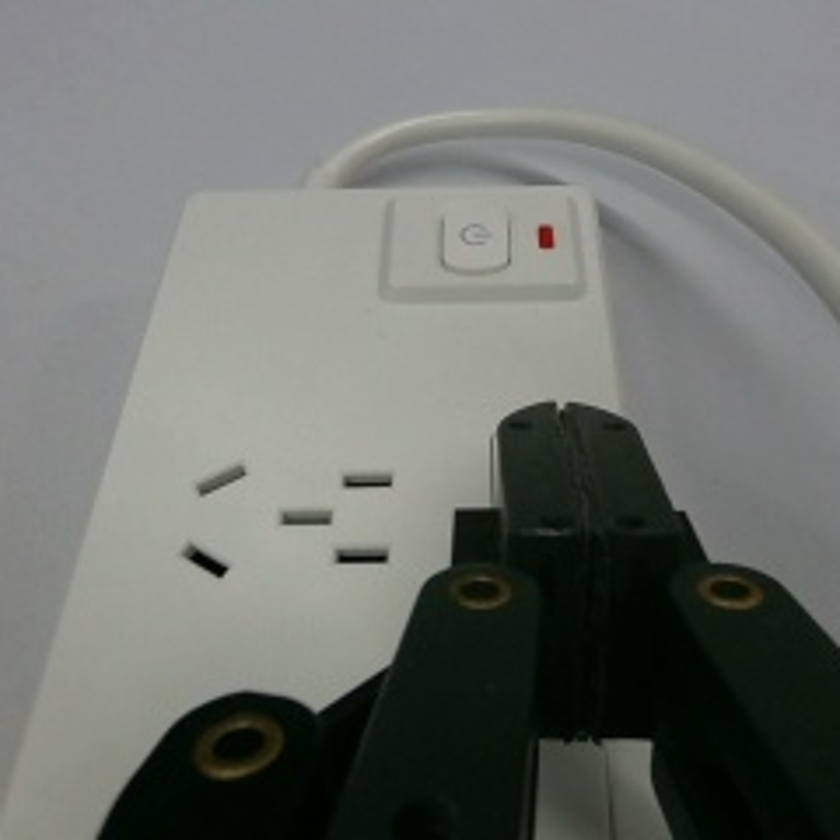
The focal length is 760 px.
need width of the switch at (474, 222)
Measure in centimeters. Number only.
1.3
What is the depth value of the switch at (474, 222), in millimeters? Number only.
149
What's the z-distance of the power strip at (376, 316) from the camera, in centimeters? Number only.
13.8
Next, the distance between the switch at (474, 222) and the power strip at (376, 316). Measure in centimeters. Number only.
2.8
